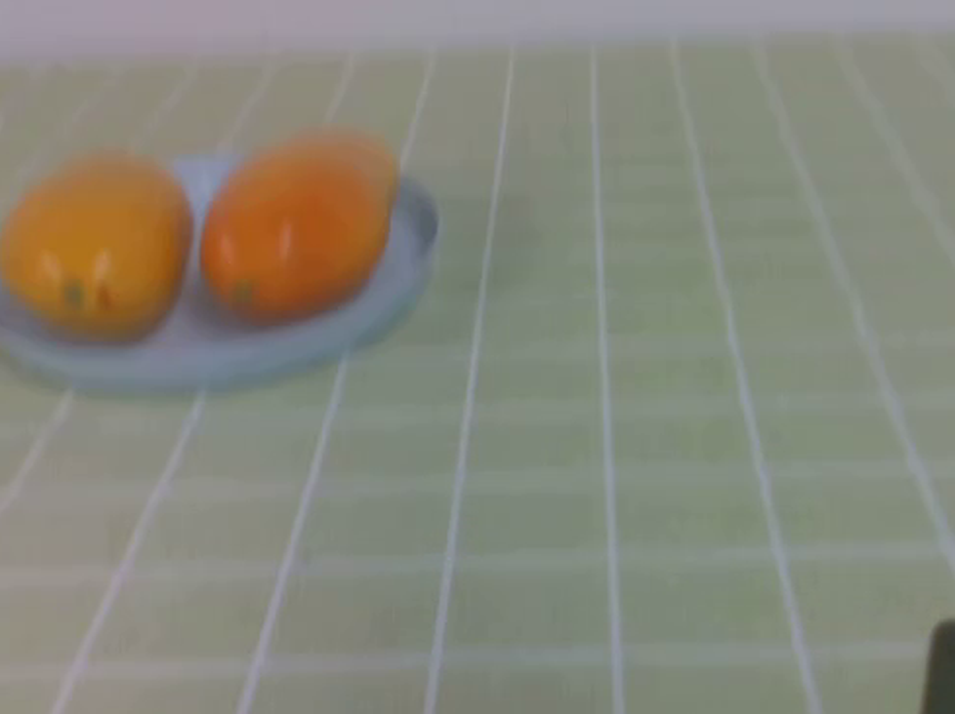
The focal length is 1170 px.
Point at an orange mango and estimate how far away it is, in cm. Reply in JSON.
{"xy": [92, 250], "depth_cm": 39.1}
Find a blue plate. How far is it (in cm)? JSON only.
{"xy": [202, 348], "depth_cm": 38.8}
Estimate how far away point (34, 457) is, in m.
0.371
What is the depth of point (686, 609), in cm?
31.3
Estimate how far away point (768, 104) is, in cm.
59.0
